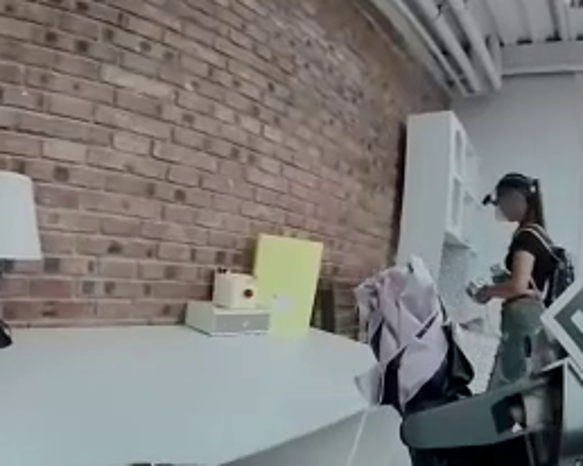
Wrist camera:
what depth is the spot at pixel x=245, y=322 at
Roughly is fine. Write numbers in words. forty inches
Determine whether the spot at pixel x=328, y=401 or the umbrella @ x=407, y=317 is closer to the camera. the umbrella @ x=407, y=317
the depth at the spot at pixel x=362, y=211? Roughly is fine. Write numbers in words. seventy-three inches
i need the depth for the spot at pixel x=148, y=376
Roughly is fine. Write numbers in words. twenty-two inches
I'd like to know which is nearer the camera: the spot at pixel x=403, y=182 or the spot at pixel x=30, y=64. the spot at pixel x=30, y=64
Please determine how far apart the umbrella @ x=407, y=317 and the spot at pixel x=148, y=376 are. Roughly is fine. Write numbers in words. nineteen inches
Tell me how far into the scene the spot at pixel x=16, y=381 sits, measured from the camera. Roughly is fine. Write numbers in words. fifteen inches
